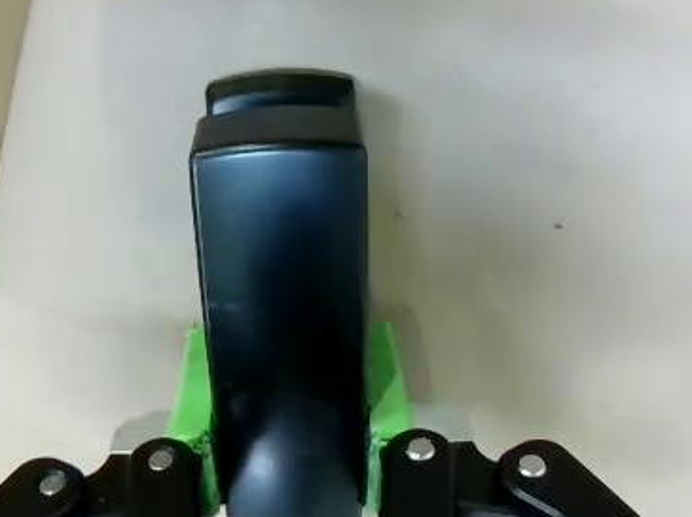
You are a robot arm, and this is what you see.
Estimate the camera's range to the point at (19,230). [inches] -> 6.6 inches.
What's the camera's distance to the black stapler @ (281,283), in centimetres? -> About 10.9 centimetres.
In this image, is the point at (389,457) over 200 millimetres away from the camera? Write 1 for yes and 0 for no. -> 0
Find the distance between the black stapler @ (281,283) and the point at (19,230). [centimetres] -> Looks like 9.7 centimetres.
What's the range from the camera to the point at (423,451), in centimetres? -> It's about 11.0 centimetres away.
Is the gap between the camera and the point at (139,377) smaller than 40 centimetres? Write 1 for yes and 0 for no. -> 1
